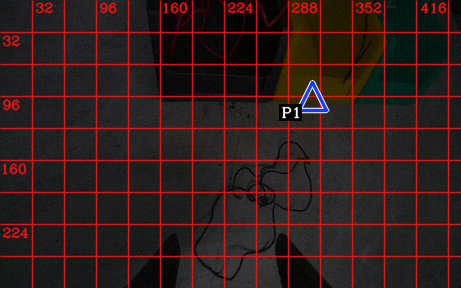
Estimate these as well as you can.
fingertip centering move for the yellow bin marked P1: 102 mm to the right and 54 mm up
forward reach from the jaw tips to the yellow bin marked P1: 131 mm
